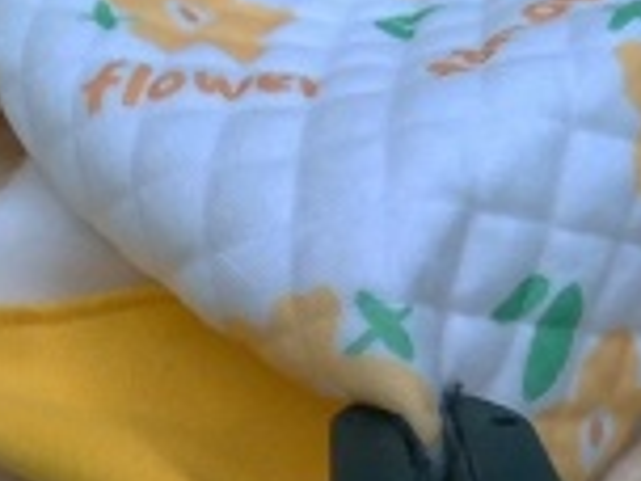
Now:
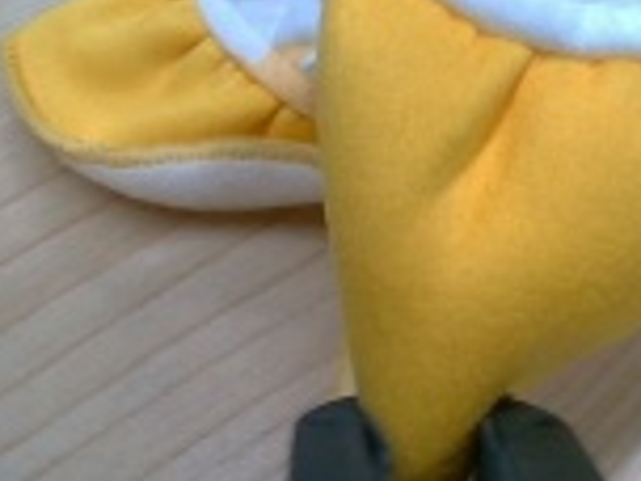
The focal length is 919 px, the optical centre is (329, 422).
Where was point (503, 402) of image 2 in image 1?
on the gripper
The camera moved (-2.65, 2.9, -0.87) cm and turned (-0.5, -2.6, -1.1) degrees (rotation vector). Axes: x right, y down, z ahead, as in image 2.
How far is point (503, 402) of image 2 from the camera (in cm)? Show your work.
Same point in image 1: it moves with the camera, so can't triangulate
Estimated depth ~ 10.0 cm
